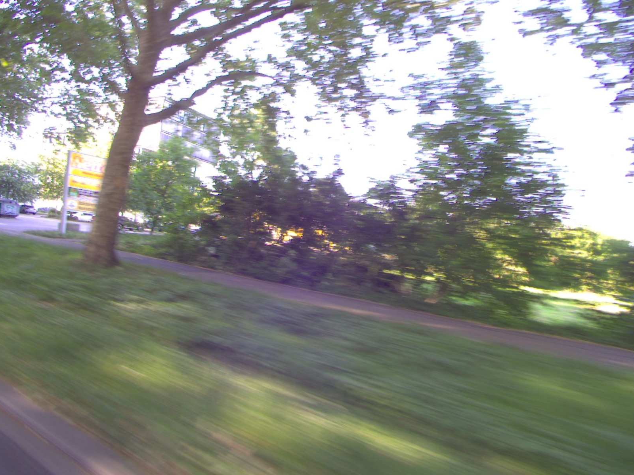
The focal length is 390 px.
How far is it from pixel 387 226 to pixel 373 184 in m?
2.86

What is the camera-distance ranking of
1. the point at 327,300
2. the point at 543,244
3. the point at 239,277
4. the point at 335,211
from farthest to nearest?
1. the point at 335,211
2. the point at 239,277
3. the point at 543,244
4. the point at 327,300

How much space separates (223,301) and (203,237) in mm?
12095

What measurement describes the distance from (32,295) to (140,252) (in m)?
11.3

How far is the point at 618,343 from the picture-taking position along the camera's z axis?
8.28 metres

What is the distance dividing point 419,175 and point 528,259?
14.3ft

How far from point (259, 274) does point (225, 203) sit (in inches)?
167

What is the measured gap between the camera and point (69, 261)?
9700mm

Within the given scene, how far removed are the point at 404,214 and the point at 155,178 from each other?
21.6 meters

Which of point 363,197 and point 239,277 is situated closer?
point 239,277

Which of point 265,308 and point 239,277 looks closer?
point 265,308

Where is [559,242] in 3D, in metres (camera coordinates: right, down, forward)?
(6.41, 0.14, 10.32)

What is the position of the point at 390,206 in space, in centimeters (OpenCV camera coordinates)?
(234, -96, 1247)

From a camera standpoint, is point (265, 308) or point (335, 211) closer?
point (265, 308)

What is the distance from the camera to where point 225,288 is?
9.21 metres

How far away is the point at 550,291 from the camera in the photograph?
1159 cm

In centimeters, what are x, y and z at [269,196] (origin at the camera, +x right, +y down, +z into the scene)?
(-208, -174, 1711)

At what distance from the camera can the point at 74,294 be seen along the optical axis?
640cm

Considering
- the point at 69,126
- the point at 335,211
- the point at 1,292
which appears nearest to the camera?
the point at 1,292

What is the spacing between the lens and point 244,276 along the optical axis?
46.9 ft

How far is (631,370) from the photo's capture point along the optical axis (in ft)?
19.6

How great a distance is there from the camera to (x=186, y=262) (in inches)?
633

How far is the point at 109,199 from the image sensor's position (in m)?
9.99
